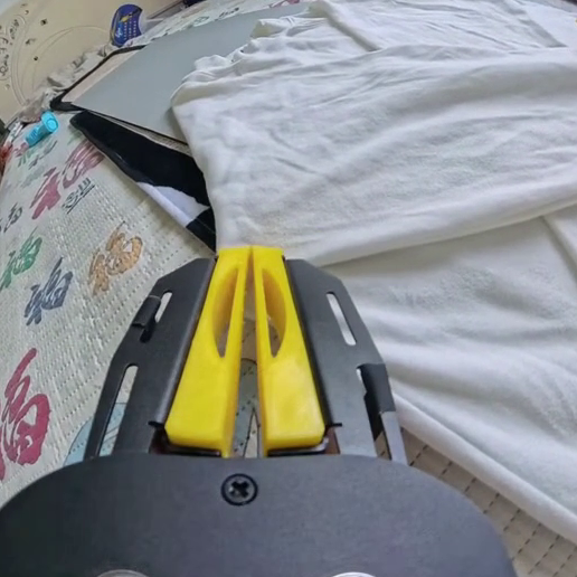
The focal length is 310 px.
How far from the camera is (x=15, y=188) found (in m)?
0.668

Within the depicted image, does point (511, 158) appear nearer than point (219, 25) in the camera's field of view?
Yes

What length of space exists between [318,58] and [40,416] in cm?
54.3

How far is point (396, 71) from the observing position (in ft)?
0.865

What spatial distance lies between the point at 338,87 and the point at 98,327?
0.353 metres

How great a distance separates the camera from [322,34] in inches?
15.86

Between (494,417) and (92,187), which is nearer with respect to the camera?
(494,417)

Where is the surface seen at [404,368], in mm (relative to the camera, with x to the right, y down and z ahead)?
(62, 44, 162)

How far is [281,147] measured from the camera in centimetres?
26.9

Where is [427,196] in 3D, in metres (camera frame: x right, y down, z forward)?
(0.095, -0.059, 0.196)

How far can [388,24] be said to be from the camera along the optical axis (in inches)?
13.86

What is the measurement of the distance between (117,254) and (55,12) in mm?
2359

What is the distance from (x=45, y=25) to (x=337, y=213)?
2.484 m

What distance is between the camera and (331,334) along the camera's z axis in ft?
0.287

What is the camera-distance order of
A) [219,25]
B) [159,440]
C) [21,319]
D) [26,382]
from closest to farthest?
[159,440]
[26,382]
[21,319]
[219,25]

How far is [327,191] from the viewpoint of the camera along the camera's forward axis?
0.227 metres

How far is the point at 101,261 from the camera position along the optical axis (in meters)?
0.317

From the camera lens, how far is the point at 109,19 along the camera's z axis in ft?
4.600

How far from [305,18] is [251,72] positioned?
225mm

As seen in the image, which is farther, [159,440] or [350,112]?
[350,112]

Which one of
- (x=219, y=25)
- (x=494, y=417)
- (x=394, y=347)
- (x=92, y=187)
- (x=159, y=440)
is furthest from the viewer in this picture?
(x=219, y=25)

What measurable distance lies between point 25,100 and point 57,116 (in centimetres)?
93.2

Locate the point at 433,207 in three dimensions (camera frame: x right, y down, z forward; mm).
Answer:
(95, -49, 189)
